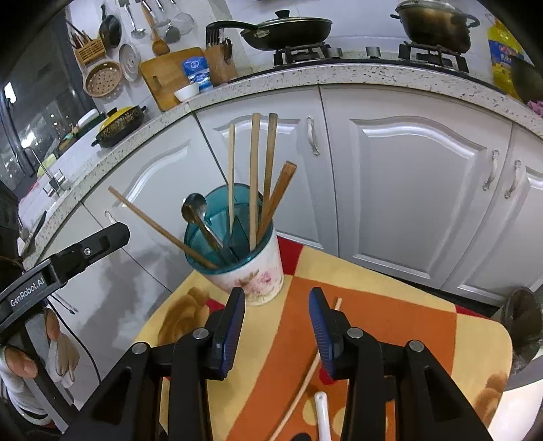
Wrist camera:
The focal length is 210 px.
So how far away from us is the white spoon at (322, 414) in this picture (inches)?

7.0 in

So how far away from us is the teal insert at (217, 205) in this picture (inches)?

11.4 in

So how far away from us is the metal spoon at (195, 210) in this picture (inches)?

10.5 in

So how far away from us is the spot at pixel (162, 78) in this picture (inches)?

23.5 in

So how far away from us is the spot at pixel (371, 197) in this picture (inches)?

20.5 in

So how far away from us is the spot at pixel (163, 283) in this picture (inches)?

26.8 in

